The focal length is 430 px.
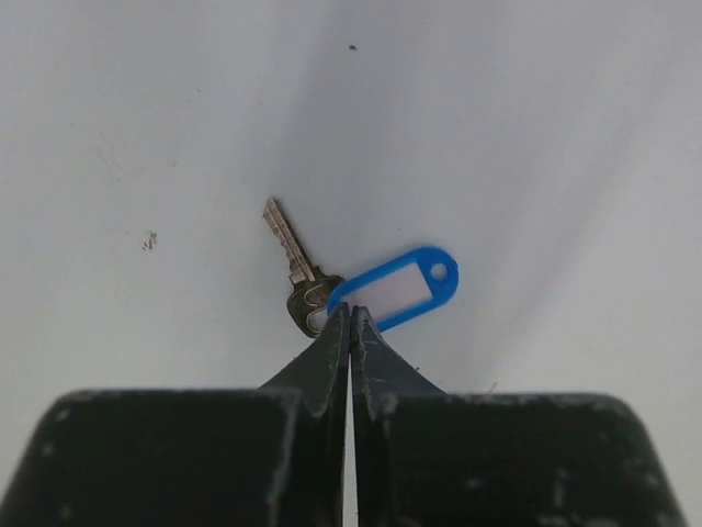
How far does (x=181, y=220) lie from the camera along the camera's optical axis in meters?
0.154

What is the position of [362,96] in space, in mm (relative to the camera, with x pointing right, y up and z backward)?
(2, 55, -138)

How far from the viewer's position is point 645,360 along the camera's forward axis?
15.2 centimetres

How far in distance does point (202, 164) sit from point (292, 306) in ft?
0.194

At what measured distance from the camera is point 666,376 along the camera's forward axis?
0.153m

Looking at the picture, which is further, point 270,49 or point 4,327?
point 4,327

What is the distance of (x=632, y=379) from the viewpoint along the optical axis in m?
0.154

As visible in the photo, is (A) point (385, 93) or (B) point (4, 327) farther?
(B) point (4, 327)

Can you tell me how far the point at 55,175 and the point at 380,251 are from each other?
4.76 inches

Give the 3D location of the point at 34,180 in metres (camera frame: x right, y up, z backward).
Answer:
(-0.117, 0.032, -0.155)

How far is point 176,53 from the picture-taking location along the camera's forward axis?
0.459ft

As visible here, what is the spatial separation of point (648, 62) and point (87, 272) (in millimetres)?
205

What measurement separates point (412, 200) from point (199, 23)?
0.295 feet

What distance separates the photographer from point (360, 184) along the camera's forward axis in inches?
5.73

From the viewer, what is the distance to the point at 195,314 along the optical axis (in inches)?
6.42

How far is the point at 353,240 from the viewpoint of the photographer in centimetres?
15.0

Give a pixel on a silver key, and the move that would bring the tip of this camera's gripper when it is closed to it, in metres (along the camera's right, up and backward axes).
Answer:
(287,244), offset (-0.022, 0.026, -0.003)

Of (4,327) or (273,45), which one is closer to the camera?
(273,45)
